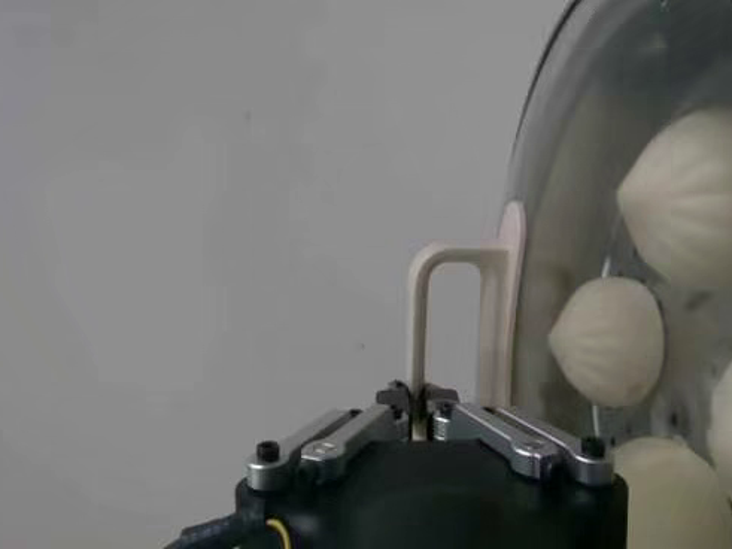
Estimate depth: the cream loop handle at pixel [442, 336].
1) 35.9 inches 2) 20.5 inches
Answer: 2
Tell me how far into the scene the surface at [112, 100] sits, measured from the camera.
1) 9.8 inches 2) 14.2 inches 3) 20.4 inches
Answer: 3
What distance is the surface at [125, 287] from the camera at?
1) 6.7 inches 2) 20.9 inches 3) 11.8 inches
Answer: 2
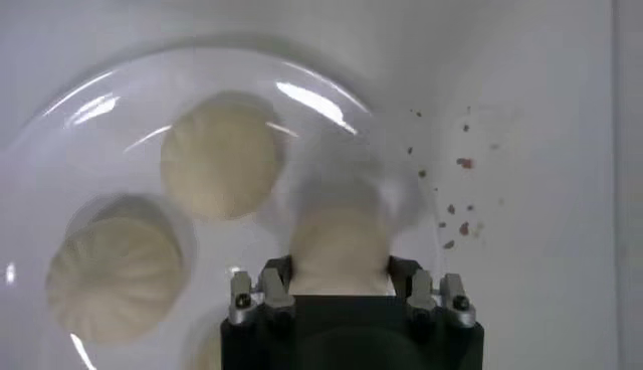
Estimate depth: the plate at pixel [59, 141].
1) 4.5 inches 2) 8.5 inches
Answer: 2
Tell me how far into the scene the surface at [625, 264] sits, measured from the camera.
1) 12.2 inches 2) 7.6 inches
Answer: 1
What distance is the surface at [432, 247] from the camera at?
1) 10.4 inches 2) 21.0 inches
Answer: 1
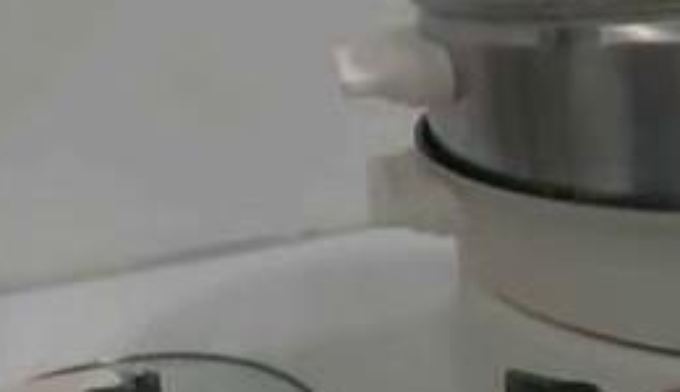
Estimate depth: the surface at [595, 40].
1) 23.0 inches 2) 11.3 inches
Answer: 2
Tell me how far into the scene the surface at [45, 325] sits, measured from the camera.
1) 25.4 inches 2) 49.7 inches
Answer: 1
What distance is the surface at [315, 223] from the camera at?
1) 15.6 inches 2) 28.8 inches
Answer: 2
